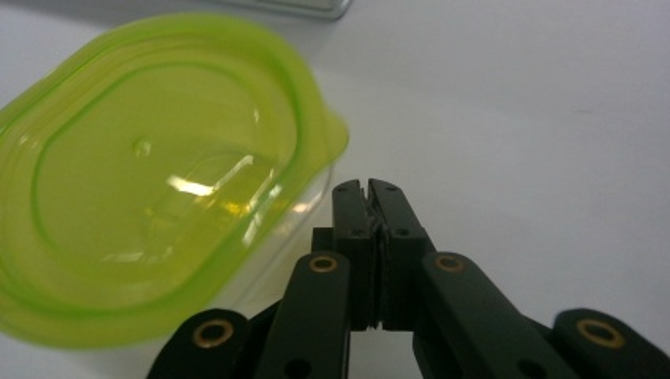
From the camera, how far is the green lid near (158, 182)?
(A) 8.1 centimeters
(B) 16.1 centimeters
(B) 16.1 centimeters
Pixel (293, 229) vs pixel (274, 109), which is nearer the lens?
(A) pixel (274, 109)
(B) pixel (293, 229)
(B) pixel (293, 229)
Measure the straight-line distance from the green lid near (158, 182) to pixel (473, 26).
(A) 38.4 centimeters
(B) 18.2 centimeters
(B) 18.2 centimeters
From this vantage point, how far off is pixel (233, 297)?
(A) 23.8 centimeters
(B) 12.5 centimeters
(B) 12.5 centimeters
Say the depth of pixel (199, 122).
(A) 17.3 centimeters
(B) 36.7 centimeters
(A) 17.3 centimeters
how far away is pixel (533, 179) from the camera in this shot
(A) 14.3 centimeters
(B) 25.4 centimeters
(A) 14.3 centimeters
